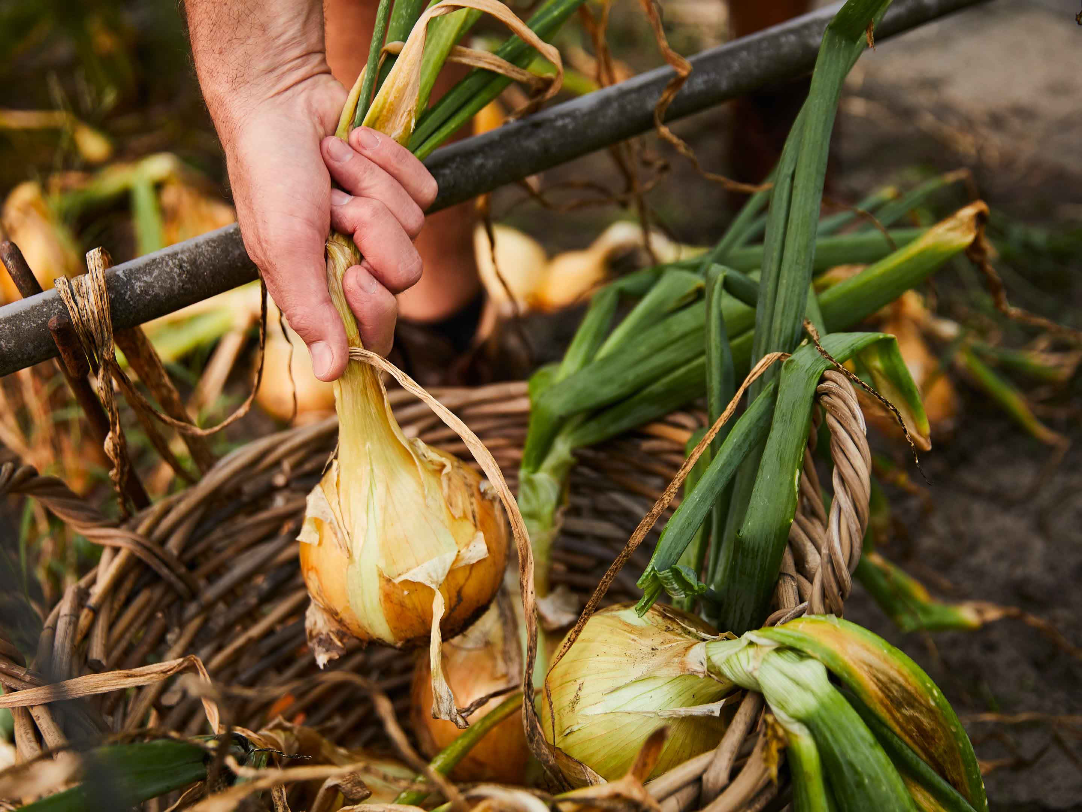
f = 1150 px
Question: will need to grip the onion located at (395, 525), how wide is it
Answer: roughly 82mm

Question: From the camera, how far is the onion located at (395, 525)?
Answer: roughly 467mm

